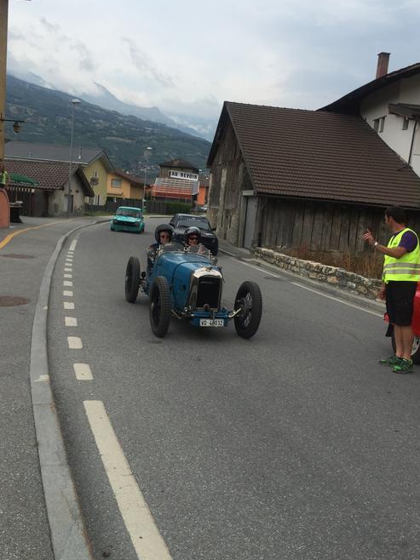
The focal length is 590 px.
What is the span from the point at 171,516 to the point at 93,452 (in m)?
0.94

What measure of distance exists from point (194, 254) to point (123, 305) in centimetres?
185

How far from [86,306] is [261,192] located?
16.9 meters

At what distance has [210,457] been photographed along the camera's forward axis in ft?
13.1

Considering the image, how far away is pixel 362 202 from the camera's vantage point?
2615 cm

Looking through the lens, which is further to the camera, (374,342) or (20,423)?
(374,342)

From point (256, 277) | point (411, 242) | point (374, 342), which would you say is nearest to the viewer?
point (411, 242)

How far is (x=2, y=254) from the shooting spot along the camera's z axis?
1440 centimetres

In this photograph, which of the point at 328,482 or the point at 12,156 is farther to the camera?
the point at 12,156

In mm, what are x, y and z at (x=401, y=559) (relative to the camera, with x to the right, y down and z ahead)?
(962, 1404, 2956)

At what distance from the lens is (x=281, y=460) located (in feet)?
13.3

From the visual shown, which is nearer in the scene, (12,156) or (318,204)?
(318,204)

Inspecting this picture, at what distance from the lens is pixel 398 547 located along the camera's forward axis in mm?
3068

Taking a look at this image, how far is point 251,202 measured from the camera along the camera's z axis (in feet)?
94.4

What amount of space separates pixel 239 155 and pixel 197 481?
97.1 feet

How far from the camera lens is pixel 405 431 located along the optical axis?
191 inches

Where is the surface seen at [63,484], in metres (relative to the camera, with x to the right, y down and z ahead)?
(-0.82, 1.15, 3.30)

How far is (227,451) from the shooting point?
4120 millimetres

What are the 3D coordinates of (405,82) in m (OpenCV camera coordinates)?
(9.58, -9.73, 29.39)

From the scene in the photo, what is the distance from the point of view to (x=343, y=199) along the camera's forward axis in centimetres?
2603

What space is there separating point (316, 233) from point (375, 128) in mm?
9079

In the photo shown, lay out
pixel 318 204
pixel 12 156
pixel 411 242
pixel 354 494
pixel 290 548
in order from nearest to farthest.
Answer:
pixel 290 548, pixel 354 494, pixel 411 242, pixel 318 204, pixel 12 156

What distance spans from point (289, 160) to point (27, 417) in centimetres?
2500
